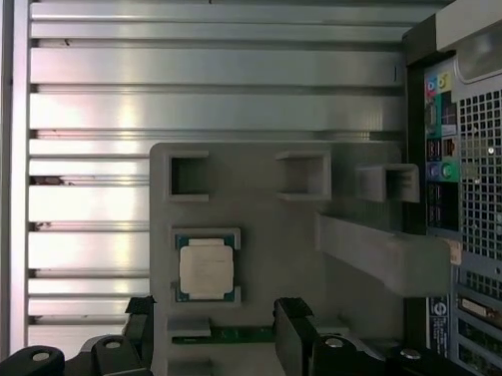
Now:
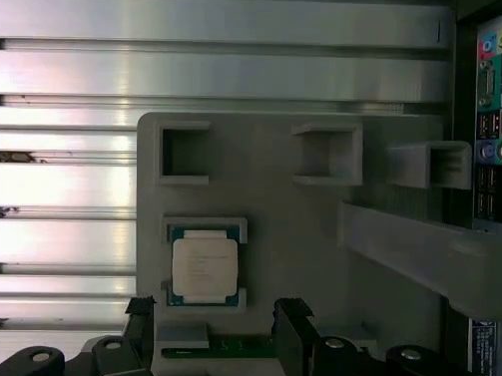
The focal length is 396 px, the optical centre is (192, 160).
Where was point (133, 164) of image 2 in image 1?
[146, 185]
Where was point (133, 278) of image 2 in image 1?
[147, 280]
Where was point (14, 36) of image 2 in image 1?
[48, 82]
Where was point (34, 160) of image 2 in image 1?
[63, 182]
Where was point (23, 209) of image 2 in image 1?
[54, 224]
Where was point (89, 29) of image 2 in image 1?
[109, 75]
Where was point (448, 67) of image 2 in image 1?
[403, 102]
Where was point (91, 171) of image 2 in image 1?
[111, 191]
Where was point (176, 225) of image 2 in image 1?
[182, 235]
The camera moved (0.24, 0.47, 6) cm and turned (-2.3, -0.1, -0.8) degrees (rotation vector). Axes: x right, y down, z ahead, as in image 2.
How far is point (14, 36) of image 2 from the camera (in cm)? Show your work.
Match in image 1: (48, 82)
Lens distortion: small
Corrected for the turn = (48, 82) rotated by (2.3, 0.1, 0.8) degrees = (49, 63)
Shift in x = 49 − 14 = 35 px
Pixels from centre = 49 − 192 = -143 px
Depth = (focal length × move right − pixels from centre × move ahead) / shift = (396 × 0.24 − (-143) × 6) / 35 = (95.04 − (-858)) / 35 = 953.04 / 35 = 27.2 cm
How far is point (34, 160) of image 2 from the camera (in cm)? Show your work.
Match in image 1: (63, 182)
Lens distortion: small
Corrected for the turn = (63, 182) rotated by (2.3, 0.1, 0.8) degrees = (64, 164)
Shift in x = 64 − 34 = 30 px
Pixels from centre = 64 − 192 = -128 px
Depth = (focal length × move right − pixels from centre × move ahead) / shift = (396 × 0.24 − (-128) × 6) / 30 = (95.04 − (-768)) / 30 = 863.04 / 30 = 28.8 cm
